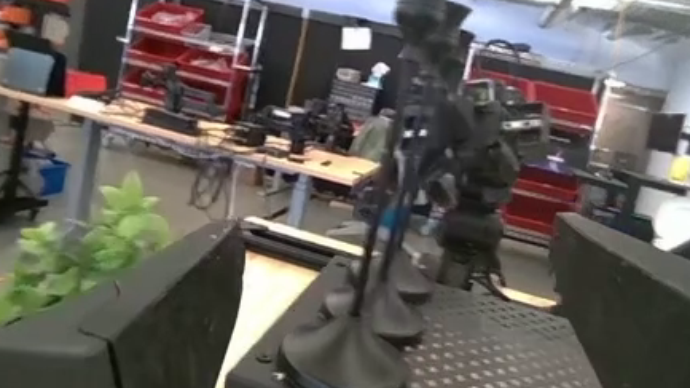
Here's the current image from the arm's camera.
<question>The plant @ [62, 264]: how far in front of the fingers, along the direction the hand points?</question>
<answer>20.4 cm forward.</answer>
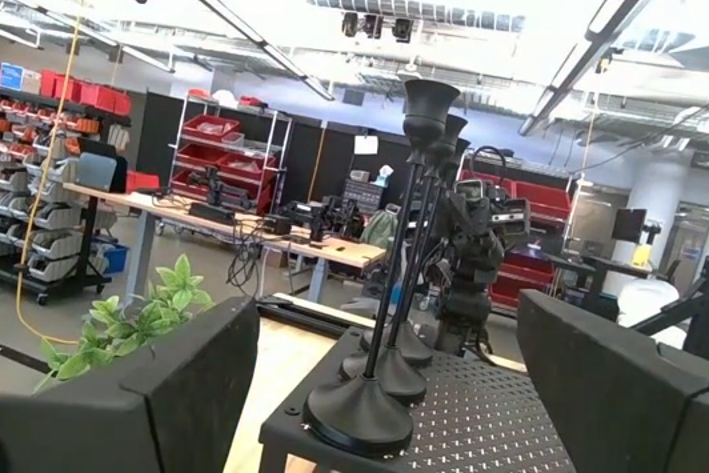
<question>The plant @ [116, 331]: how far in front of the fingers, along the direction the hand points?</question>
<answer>20.7 cm forward.</answer>
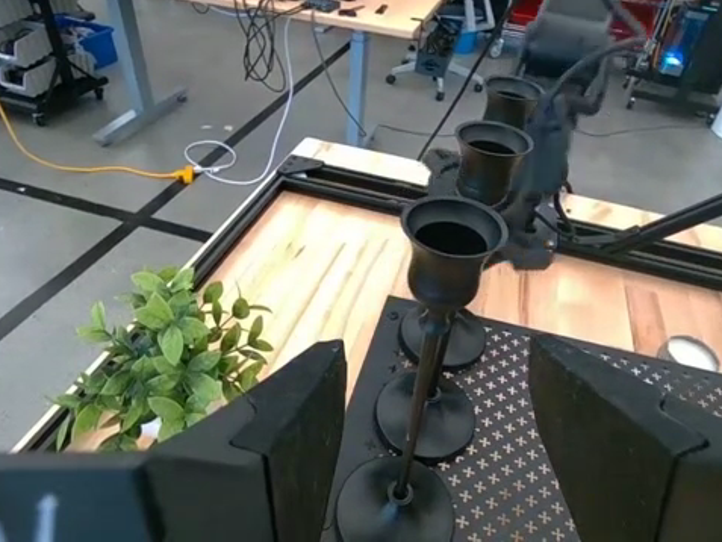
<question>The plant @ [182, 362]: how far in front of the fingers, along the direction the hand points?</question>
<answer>21.6 cm forward.</answer>
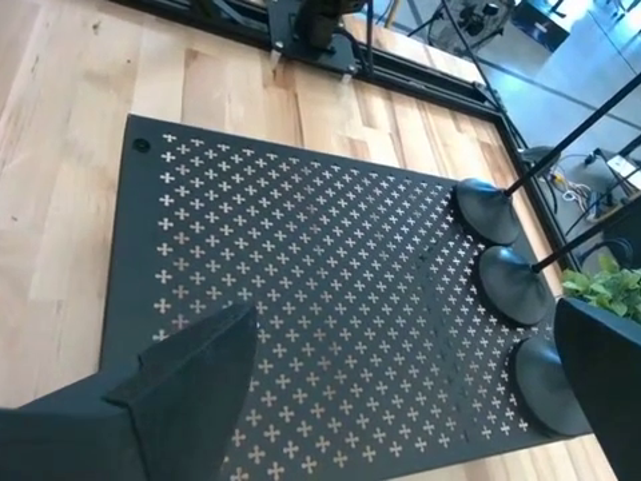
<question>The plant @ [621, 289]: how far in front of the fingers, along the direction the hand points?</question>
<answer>29.3 cm forward.</answer>
